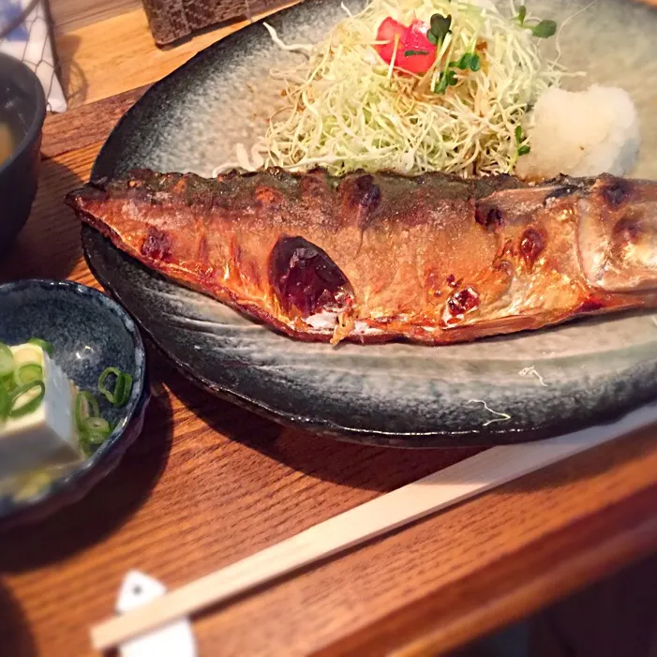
- Looking at the wooden chopstick seen at (335, 537), how wide is it? [mm] Format: JSON
- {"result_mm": 10}
- Could you estimate how far the wooden chopstick seen at (335, 537) is from the camera? [mm] Format: JSON
- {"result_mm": 255}
